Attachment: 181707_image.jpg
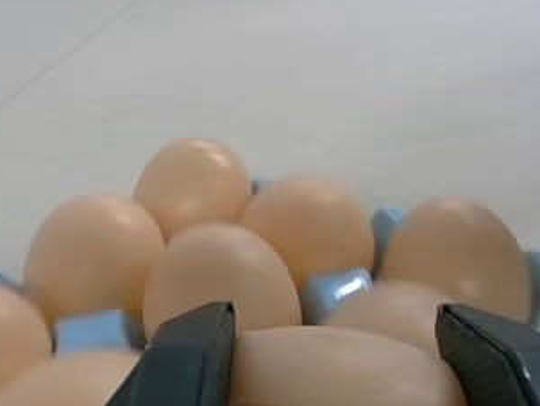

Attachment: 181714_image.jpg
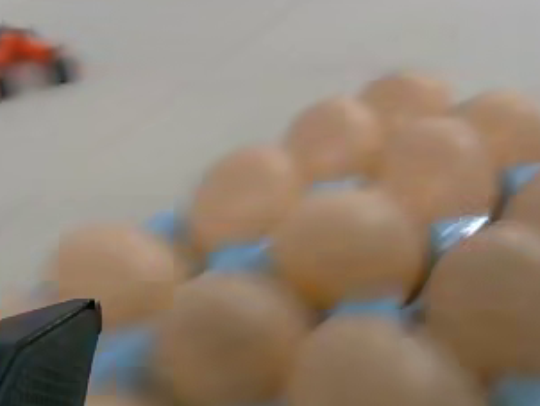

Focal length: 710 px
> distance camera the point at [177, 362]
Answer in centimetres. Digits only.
16.0
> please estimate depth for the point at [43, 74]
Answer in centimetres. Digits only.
48.6
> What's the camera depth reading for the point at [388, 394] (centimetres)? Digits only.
13.9
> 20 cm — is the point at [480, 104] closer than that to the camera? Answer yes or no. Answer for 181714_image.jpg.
no
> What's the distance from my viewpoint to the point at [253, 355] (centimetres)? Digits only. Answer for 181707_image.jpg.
9.1
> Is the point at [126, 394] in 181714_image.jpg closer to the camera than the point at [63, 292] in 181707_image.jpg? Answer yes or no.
yes
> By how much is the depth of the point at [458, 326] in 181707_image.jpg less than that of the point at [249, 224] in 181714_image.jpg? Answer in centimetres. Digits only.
12.1
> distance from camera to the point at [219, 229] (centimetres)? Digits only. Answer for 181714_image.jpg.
21.3
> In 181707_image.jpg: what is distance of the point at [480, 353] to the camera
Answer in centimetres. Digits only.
8.1
